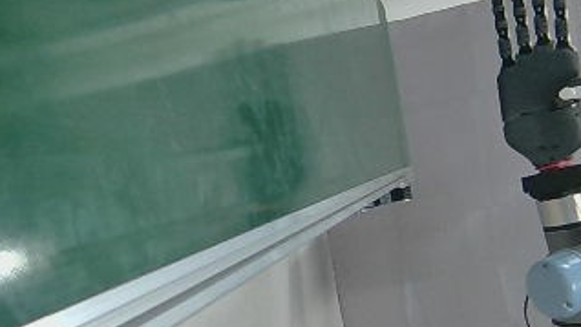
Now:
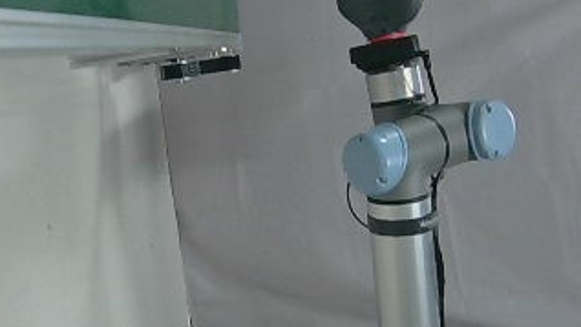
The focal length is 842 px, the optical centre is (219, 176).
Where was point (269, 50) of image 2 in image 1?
[429, 175]
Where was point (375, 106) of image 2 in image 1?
[547, 230]
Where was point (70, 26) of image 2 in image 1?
[339, 204]
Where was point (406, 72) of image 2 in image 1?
[577, 197]
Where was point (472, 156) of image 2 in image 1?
out of view
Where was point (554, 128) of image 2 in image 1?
out of view
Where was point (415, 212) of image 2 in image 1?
out of view
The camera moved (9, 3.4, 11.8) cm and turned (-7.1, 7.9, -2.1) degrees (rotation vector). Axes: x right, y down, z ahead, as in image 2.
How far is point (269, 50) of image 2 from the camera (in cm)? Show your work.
In image 1: (429, 175)
Lens distortion: small
Corrected for the turn = (429, 175) rotated by (7.1, -7.9, 2.1) degrees = (312, 77)
Disparity in x = 312 - 269 = 43 px
Pixels from centre = 312 - 219 = 93 px
Depth = (focal length * move right - pixels from centre * move ahead) / disparity = (842 * 9 - 93 * 11.8) / 43 = (7578 - 1097.4) / 43 = 6480.6 / 43 = 150.7 cm
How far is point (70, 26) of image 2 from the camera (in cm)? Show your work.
In image 1: (339, 204)
Lens distortion: small
Corrected for the turn = (339, 204) rotated by (7.1, -7.9, 2.1) degrees = (223, 102)
Disparity in x = 223 - 70 = 153 px
Pixels from centre = 223 - 219 = 4 px
Depth = (focal length * move right - pixels from centre * move ahead) / disparity = (842 * 9 - 4 * 11.8) / 153 = (7578 - 47.2) / 153 = 7530.8 / 153 = 49.2 cm
